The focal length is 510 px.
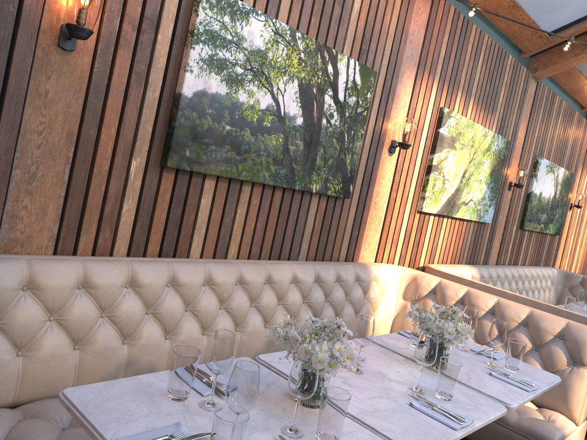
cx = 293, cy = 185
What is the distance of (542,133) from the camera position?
6763 millimetres

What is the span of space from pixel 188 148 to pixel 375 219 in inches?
81.1

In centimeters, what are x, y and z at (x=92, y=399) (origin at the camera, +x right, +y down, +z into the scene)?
(-61, 64, 153)

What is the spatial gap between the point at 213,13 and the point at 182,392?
1946mm

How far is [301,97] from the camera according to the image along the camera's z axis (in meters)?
3.32

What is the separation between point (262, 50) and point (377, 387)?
1958mm

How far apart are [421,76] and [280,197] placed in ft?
6.14

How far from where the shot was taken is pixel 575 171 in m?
8.09

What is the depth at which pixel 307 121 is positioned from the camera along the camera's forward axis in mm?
3406

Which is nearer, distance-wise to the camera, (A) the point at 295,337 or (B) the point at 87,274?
(A) the point at 295,337

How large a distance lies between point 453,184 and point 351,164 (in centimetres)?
172

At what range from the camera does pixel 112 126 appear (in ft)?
8.23

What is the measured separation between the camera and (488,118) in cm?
551

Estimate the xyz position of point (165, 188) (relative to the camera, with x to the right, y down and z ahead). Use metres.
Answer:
(-0.70, 0.02, 2.79)

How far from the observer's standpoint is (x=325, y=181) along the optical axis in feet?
12.0

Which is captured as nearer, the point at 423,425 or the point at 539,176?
the point at 423,425

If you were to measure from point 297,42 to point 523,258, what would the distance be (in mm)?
5340

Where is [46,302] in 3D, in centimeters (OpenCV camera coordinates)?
(-107, 51, 219)

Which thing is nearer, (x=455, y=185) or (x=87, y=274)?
(x=87, y=274)

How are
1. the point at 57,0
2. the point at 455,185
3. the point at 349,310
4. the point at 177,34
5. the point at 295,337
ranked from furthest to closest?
the point at 455,185 → the point at 349,310 → the point at 177,34 → the point at 57,0 → the point at 295,337

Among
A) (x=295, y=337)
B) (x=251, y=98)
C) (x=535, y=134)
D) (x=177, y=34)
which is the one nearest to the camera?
(x=295, y=337)

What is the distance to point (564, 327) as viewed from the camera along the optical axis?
3.46 meters

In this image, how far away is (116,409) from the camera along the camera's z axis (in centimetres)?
150
